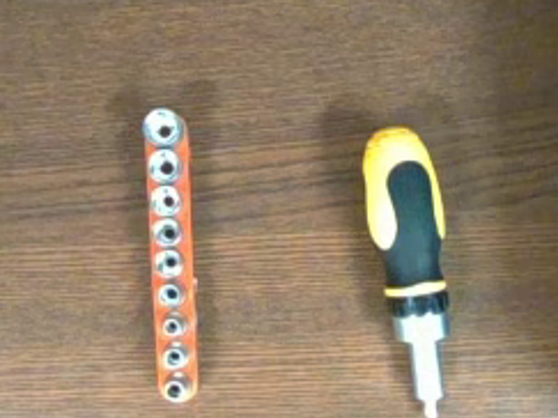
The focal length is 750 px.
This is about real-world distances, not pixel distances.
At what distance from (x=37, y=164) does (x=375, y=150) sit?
0.15 m

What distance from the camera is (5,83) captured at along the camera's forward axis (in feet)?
1.07

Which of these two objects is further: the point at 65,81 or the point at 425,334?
the point at 65,81

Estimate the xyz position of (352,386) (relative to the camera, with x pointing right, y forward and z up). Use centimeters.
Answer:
(3.0, 31.6, -7.5)

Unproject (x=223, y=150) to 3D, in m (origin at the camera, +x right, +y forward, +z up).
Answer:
(-0.024, 0.324, 0.025)

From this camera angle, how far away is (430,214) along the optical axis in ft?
0.96

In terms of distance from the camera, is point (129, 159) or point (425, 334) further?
point (129, 159)

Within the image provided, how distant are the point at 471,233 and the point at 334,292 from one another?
6.4 cm

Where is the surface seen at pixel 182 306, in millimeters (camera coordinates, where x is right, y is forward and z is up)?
(-40, 307, -40)

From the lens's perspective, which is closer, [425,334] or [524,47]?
[425,334]

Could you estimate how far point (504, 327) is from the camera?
0.32 m

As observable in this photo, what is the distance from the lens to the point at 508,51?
0.33 meters

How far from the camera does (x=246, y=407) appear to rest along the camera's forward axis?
0.32 m

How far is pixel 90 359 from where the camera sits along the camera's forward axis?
0.32m

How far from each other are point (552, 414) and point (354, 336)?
3.44 inches

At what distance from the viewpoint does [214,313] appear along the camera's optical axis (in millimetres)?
318

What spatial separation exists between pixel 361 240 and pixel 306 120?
0.06m

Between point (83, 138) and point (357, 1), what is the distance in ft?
0.44

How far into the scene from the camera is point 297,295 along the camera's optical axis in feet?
1.05

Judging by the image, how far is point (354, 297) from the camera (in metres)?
0.32

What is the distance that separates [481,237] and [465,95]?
0.06 meters
